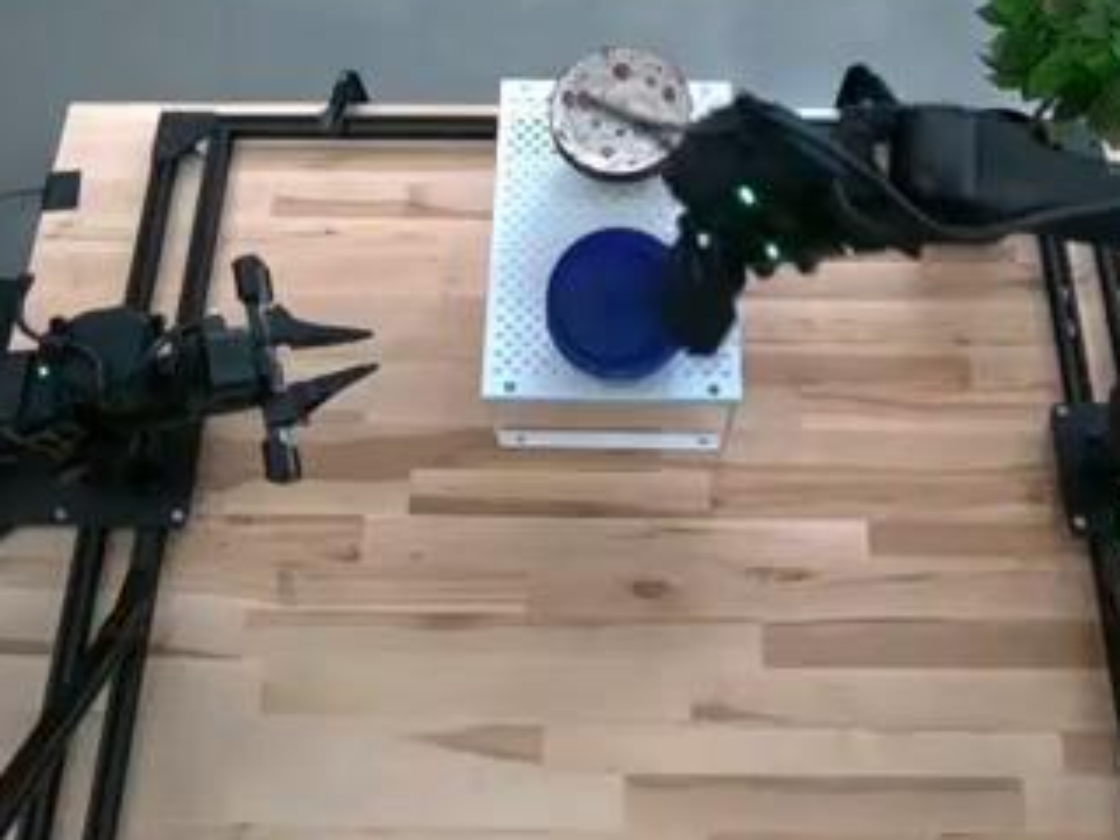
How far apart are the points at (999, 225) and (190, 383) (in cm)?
60.0
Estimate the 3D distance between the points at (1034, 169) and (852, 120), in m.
0.105
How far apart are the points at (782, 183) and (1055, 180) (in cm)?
15.4
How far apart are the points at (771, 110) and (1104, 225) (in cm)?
20.3
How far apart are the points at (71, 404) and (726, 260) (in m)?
0.497
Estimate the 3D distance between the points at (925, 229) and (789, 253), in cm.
11.5
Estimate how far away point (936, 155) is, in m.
0.616
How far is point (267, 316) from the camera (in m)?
0.896
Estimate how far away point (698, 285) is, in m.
0.722
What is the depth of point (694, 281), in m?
0.720
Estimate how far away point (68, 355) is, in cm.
79.0
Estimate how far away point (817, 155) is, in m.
0.622
